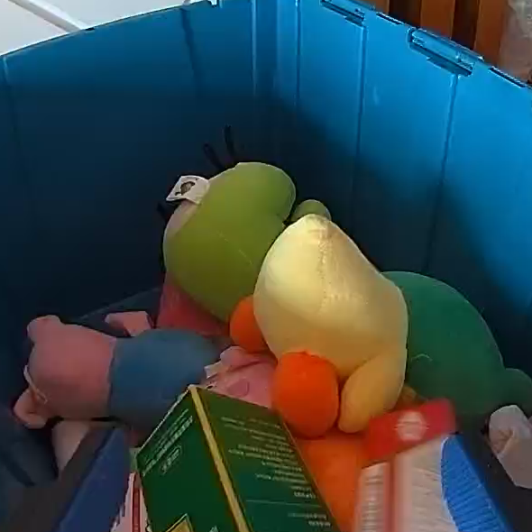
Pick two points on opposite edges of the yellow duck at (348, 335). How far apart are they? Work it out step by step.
True size ≈ 10.0 cm
Opposite edges: (271, 247), (399, 393)
Size in the image = √((399 − 271)² + (393 − 247)²) = 194 px
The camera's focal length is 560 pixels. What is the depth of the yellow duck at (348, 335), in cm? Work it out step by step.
Depth = focal length × true size / size in the image = 560 × 10.0 / 194 = 28.9 cm
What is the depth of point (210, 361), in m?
0.421
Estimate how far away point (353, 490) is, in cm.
24.4
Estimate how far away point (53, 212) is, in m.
0.498
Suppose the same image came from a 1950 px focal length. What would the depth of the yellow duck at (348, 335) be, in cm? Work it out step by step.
Depth = focal length × true size / size in the image = 1950 × 10.0 / 194 = 100.5 cm
